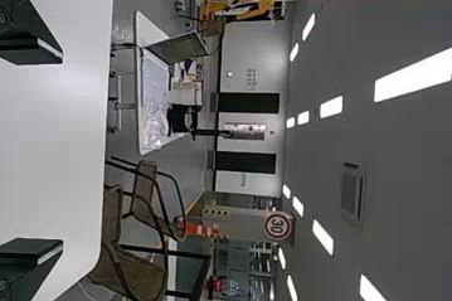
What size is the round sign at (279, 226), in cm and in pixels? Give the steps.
Actual size ≈ 44.4 cm
Edges: (265, 226), (291, 226)
Size in pixels = 291 - 265 = 26 px
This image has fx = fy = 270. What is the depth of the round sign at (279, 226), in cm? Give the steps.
Depth = focal length * actual size / size in pixels = 270 * 44.4 / 26 = 461.1 cm
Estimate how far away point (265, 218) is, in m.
7.788
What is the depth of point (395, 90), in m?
2.832
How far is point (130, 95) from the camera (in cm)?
280.8
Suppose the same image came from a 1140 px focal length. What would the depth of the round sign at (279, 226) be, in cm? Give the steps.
Depth = focal length * actual size / size in pixels = 1140 * 44.4 / 26 = 1946.8 cm
